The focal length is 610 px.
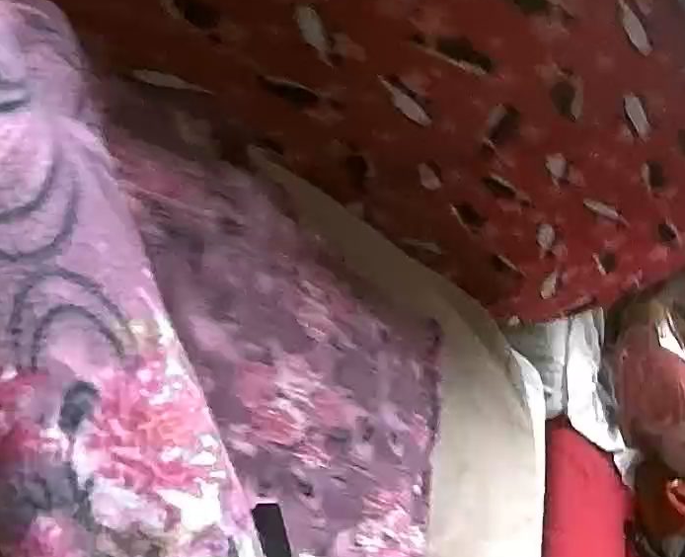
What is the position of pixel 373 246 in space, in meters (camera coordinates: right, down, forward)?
(0.022, -0.022, 0.419)

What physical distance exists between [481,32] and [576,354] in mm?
558

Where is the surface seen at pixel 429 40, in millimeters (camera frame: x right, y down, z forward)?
(53, -131, 318)

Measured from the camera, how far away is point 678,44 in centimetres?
30.7

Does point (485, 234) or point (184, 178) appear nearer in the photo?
point (184, 178)

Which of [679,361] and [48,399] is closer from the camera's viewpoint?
[48,399]

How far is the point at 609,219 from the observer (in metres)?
0.46

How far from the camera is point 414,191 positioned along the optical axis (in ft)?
1.43

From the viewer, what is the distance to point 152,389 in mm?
79

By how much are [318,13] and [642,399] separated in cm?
71.9

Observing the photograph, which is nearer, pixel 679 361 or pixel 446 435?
pixel 446 435

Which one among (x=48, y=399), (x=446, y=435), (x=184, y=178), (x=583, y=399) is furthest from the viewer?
(x=583, y=399)

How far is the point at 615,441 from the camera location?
789 millimetres

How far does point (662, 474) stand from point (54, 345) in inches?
37.94

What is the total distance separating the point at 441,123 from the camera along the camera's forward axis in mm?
374

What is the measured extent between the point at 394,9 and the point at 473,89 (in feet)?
0.25

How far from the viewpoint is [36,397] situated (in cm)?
6.9

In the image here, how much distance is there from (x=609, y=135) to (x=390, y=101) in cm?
15.4

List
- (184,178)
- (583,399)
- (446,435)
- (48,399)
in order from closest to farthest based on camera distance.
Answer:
(48,399) < (184,178) < (446,435) < (583,399)

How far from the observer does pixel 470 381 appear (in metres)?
0.47

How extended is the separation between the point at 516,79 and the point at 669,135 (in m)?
0.13

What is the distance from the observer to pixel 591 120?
1.207ft

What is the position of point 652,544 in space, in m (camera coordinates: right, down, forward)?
(0.512, 0.384, 0.805)
